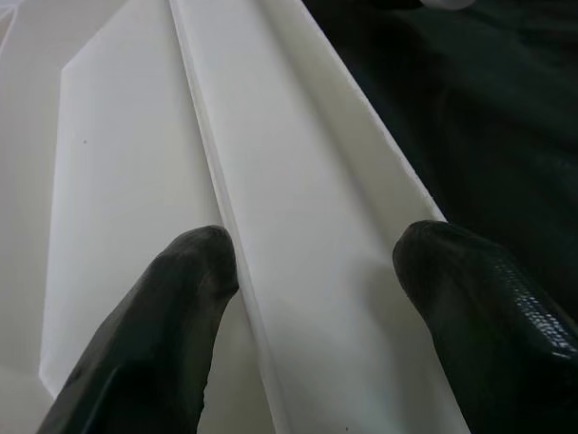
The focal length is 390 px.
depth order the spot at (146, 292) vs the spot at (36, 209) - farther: The spot at (36, 209)
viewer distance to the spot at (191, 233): 9.5 centimeters
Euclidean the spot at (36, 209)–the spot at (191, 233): 10.7 centimeters
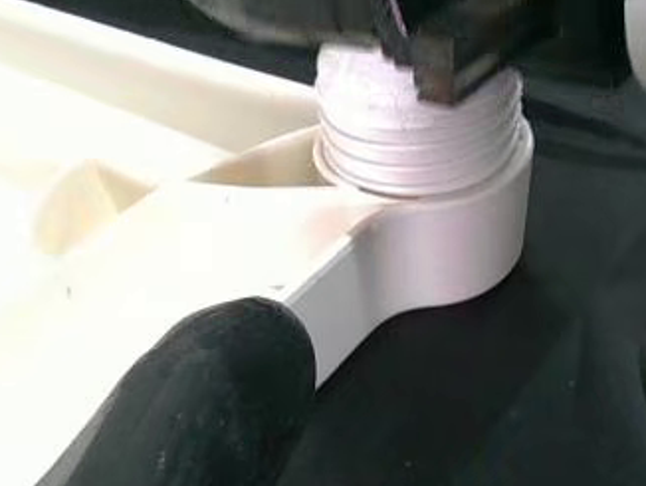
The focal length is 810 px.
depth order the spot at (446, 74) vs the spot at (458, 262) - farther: The spot at (458, 262)
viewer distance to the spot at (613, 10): 13.2 centimeters
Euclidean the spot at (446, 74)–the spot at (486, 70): 0.9 centimeters
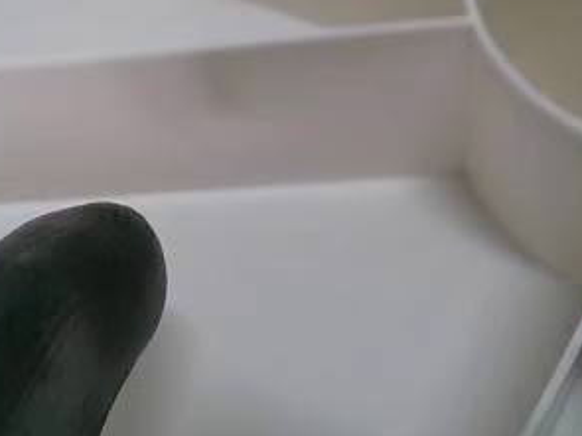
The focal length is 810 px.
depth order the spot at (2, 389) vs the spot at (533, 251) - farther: The spot at (533, 251)
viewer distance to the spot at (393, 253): 12.4 centimeters
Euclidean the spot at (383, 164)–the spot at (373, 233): 1.2 centimeters
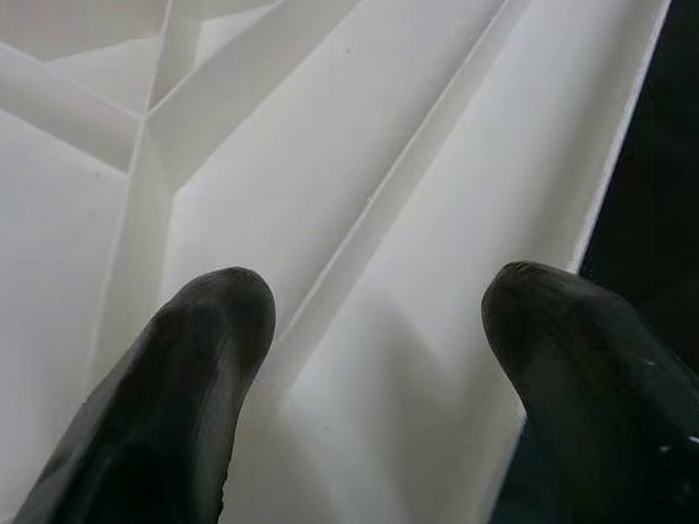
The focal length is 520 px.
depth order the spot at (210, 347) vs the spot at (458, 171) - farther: The spot at (458, 171)
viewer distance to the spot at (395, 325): 14.9 centimeters
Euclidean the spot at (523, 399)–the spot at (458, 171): 11.0 centimeters
